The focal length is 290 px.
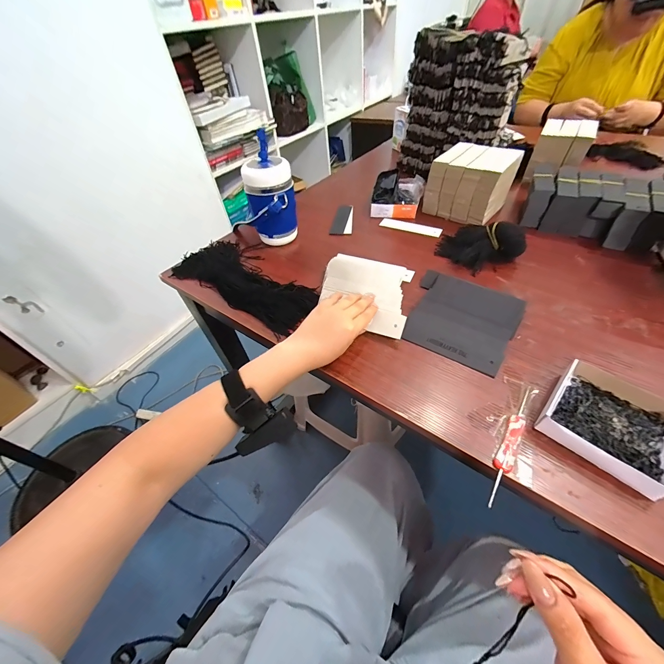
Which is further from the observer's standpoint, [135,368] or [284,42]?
[284,42]

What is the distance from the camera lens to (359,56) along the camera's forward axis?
1.926 metres

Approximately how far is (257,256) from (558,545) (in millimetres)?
1108

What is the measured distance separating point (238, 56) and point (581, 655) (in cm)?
206.1

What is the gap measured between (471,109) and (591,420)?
668 millimetres

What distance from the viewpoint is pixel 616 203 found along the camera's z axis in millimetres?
487

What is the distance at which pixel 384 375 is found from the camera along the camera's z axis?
14.79 inches

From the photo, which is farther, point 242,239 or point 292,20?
point 292,20

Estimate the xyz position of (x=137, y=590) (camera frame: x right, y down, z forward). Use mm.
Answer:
(-532, 706, 799)

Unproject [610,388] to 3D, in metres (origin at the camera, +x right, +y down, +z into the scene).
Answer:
(0.318, 0.064, 0.333)

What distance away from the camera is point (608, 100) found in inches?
42.28

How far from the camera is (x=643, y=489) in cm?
26.0

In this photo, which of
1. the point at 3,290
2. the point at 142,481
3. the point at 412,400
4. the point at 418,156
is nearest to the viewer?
the point at 142,481

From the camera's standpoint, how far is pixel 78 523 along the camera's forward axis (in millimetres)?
214

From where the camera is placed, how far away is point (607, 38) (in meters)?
1.010

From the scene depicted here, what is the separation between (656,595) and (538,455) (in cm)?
88.8

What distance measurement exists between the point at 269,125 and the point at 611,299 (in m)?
1.576

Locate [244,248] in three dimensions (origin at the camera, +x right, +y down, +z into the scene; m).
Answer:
(-0.181, -0.173, 0.604)

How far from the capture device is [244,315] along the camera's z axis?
46.8 centimetres

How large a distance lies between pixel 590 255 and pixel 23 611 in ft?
2.618

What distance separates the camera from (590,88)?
1.082 metres

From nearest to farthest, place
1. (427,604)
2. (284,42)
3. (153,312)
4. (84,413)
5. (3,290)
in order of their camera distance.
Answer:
(427,604) < (3,290) < (84,413) < (153,312) < (284,42)

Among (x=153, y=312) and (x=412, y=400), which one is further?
(x=153, y=312)
